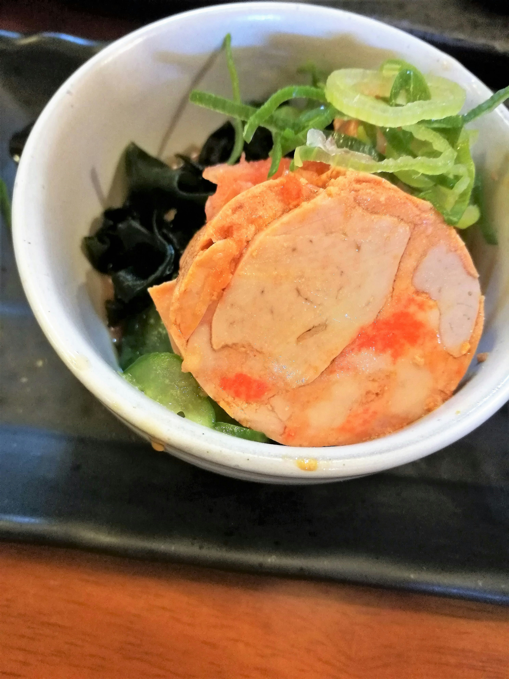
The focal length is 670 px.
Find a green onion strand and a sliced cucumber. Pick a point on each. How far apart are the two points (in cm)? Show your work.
Green onion strand: pixel (237, 100), depth ≈ 13.1 cm
Sliced cucumber: pixel (171, 386), depth ≈ 11.7 cm
Gap in the image plane ≈ 5.6 cm
Depth gap = 13.1 − 11.7 = 1.4 cm
Total distance = √(gap in the image plane² + depth gap²) = √(5.6² + 1.4²) = 5.8 cm
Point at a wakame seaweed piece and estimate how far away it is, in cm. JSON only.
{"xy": [147, 229], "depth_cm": 13.7}
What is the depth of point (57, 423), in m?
0.131
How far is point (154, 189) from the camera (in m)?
0.136
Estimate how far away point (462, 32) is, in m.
0.169
